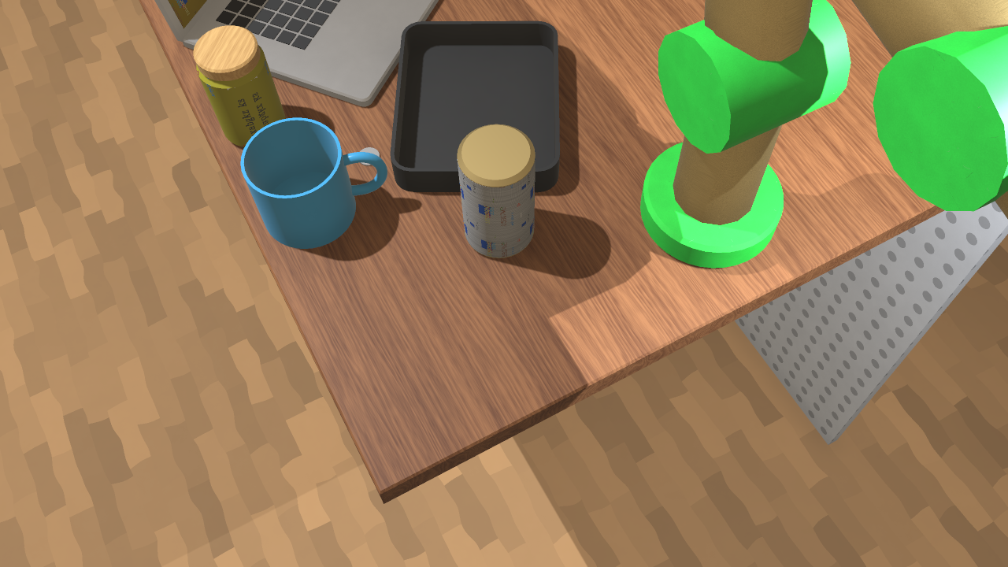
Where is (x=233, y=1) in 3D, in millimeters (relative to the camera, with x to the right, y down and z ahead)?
(-298, -310, 1033)

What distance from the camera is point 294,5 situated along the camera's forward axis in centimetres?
102.8

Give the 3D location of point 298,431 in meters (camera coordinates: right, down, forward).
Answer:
(-0.378, 0.271, 1.720)

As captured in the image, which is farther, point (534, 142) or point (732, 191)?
point (534, 142)

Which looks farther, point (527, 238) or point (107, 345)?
point (107, 345)

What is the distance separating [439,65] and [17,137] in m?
1.479

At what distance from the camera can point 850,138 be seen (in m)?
0.940

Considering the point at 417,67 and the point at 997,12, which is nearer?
the point at 997,12

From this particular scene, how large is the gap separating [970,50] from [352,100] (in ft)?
2.053

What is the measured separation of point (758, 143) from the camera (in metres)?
0.751

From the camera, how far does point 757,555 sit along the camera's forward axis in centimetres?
159.3

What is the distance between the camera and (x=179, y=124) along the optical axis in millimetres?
2083

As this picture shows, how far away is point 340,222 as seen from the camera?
880mm

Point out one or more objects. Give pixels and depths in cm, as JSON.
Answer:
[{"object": "tray", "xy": [472, 94], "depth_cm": 97.4}, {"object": "mug", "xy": [298, 170], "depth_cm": 92.1}]

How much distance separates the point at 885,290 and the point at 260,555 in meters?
1.098

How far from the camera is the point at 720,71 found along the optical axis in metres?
0.669

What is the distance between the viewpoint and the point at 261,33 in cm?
101.0

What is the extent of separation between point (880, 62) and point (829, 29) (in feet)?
1.122
